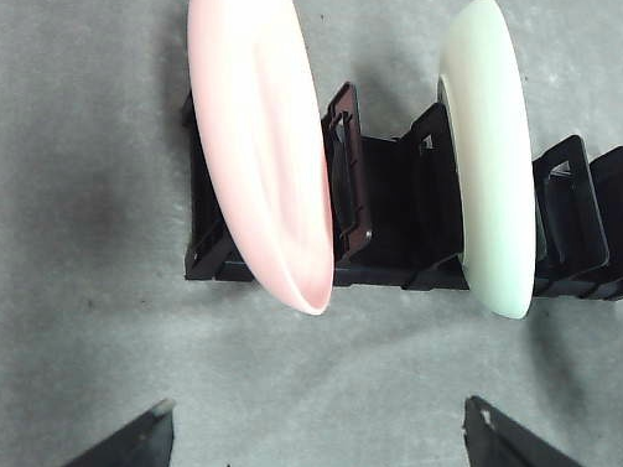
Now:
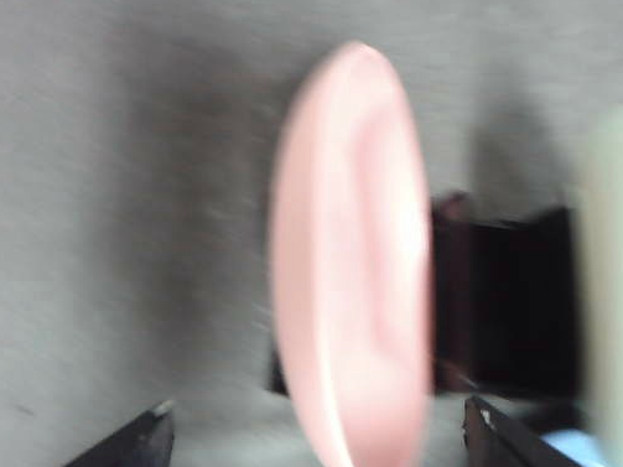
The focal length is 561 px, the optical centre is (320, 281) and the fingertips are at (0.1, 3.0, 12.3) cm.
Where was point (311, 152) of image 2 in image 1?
out of view
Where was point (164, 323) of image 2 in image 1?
[80, 214]
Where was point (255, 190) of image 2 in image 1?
[160, 100]
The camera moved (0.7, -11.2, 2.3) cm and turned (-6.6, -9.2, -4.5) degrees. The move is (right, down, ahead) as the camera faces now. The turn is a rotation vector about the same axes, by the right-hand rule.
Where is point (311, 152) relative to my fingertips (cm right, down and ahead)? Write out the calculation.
Match in image 1: out of view, so can't triangulate
Depth: about 19.2 cm
Right of the camera = (x - centre x) * depth / focal length = (311 - 320) * 19.2 / 561 = -0.3 cm
Down from the camera = (y - centre y) * depth / focal length = (152 - 281) * 19.2 / 561 = -4.4 cm
Offset = (right, down, depth) - fingertips = (-0.3, -4.4, 19.2) - (0.1, 3.0, 12.3) = (-0.4, -7.4, 6.9) cm
Between the fingers? no
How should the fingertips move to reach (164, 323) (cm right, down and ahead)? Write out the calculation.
Match in image 1: (80, 214)
Lens distortion: small
Corrected for the turn = (80, 214) rotated by (6.6, 9.2, 4.5) degrees = (185, 138)
Shift in y = 138 - 323 = -185 px
Pixels from centre = 138 - 281 = -143 px
Depth = (focal length * move down - pixels from centre * move ahead) / shift = (561 * (-11.2) - (-143) * 2.3) / (-185) = (-6283.2 - (-328.9)) / (-185) = -5954.3 / (-185) = 32.2 cm
Right of the camera = (x - centre x) * depth / focal length = (164 - 320) * 32.2 / 561 = -9.0 cm
Down from the camera = (y - centre y) * depth / focal length = (323 - 281) * 32.2 / 561 = 2.4 cm
Offset = (right, down, depth) - fingertips = (-9.0, 2.4, 32.2) - (0.1, 3.0, 12.3) = (-9.1, -0.6, 19.9) cm
Between the fingers? no
